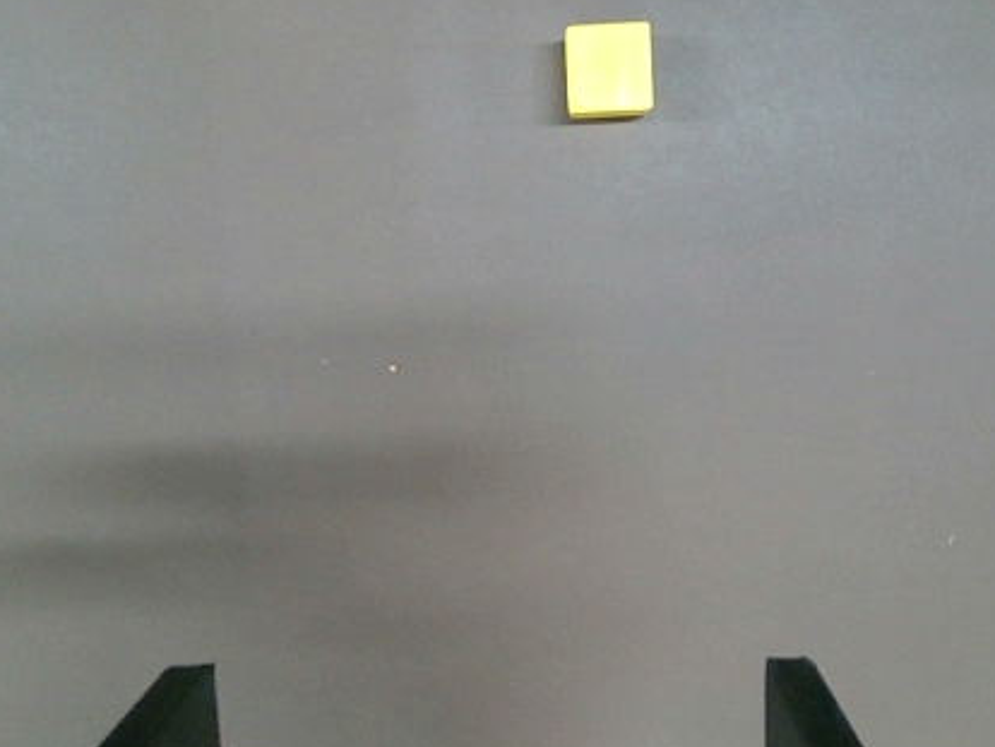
How far away along the pointing direction is the yellow block at (609, 58) from the gripper fingertips? Roughly is fine.
16 inches
If I wanted my jaws lined up with the yellow block at (609, 58), how far would I slide sideways? Roughly is fine.
2 inches to the right
Does the hand have to go higher or lower in its camera image to point at the yellow block at (609, 58)?
up
